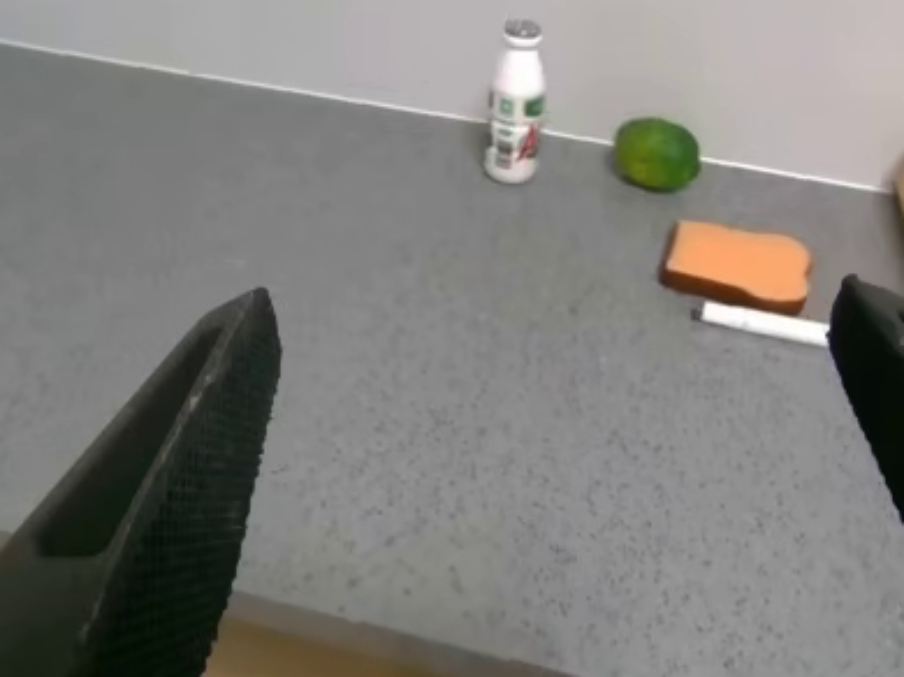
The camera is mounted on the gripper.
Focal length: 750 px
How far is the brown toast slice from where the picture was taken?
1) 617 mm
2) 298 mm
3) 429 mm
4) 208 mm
1
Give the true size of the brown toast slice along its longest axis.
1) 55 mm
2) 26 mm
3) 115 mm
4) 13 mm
3
